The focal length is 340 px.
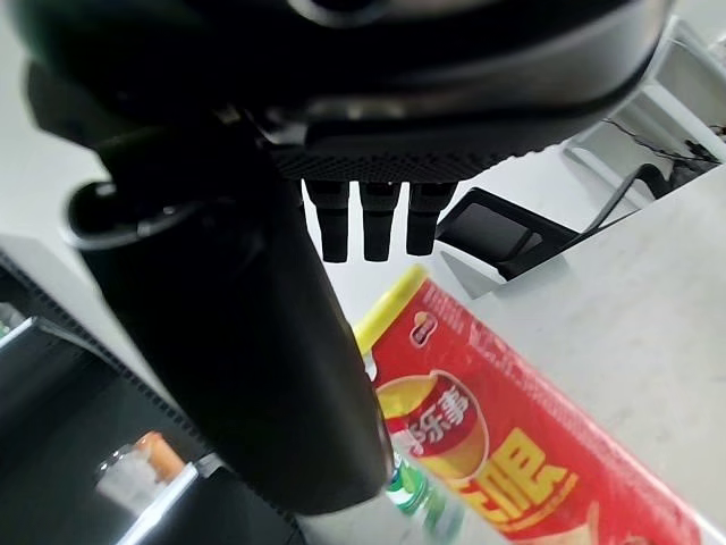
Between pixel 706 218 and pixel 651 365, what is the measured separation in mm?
253

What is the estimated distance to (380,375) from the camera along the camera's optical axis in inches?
5.57

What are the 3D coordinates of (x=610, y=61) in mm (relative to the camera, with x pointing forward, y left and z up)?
(48, -35, 31)

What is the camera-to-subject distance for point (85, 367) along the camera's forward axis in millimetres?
729

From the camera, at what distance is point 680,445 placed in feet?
0.755

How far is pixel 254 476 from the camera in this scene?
0.076 meters

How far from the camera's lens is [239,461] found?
74 mm

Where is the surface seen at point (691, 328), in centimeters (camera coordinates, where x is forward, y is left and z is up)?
(30.1, -29.1, -3.9)

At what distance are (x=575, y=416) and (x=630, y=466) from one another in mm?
29

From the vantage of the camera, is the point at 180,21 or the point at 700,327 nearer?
the point at 180,21

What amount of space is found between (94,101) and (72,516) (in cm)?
82.1

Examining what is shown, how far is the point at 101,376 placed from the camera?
0.736 meters

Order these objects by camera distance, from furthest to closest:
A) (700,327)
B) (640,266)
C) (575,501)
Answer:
(640,266), (700,327), (575,501)

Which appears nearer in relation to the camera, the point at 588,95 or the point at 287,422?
the point at 588,95

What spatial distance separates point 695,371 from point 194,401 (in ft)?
1.172

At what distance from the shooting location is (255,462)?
74mm

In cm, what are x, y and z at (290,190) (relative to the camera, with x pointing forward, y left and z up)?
(6.4, 1.3, 1.8)

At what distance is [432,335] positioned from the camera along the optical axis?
143 mm

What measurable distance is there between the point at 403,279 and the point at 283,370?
0.097m

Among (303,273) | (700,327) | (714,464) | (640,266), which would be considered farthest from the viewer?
(640,266)

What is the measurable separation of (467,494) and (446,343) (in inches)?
2.54

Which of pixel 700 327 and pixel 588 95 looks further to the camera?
pixel 700 327

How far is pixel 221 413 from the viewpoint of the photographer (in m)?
0.068
